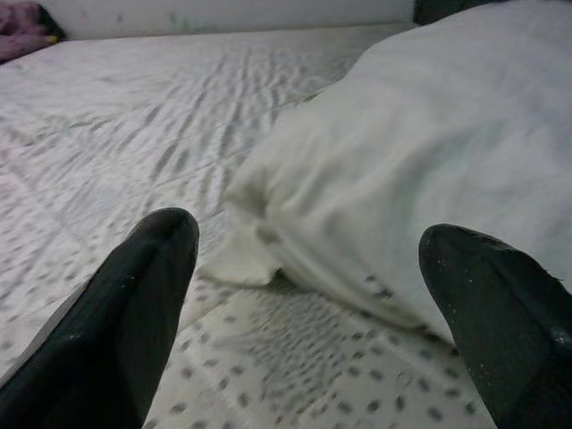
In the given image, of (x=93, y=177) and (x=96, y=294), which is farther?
(x=93, y=177)

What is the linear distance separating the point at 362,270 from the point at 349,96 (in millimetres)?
134

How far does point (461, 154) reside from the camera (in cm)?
19.9

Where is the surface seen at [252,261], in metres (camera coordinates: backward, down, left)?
(-0.299, 0.040, 0.027)

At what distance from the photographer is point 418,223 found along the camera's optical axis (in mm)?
201

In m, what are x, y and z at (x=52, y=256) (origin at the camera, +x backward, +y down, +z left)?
(-0.342, 0.041, 0.221)

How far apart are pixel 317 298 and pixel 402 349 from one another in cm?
7.3

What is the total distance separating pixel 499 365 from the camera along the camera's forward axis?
70 millimetres

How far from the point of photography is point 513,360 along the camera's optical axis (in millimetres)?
66

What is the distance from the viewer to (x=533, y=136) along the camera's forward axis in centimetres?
18.9

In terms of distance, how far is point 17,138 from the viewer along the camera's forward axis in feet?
1.934

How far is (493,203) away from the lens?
0.602ft

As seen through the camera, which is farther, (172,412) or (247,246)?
(247,246)

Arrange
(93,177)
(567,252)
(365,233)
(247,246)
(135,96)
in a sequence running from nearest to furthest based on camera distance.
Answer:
1. (567,252)
2. (365,233)
3. (247,246)
4. (93,177)
5. (135,96)

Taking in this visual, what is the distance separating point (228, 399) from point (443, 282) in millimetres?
181

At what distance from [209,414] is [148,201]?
26.3 centimetres

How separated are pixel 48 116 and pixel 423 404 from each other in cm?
74.7

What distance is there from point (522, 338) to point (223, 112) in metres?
0.630

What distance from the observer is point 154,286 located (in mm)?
73

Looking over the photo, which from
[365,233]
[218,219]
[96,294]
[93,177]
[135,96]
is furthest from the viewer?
[135,96]

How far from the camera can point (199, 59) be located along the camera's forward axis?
0.965 m

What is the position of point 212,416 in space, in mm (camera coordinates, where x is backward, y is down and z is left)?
(-215, 122, 44)

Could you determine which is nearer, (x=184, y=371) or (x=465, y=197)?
(x=465, y=197)
